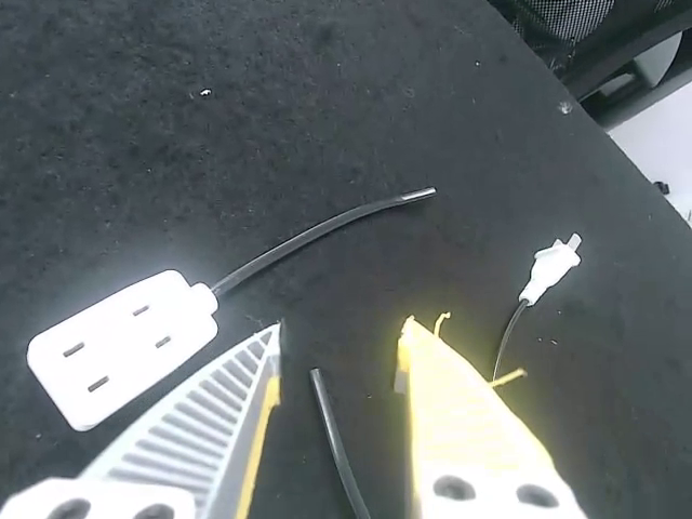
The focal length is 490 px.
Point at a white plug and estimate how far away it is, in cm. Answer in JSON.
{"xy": [104, 356], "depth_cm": 13.8}
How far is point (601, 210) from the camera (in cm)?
33.2
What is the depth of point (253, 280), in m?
0.18
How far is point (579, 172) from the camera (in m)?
0.33
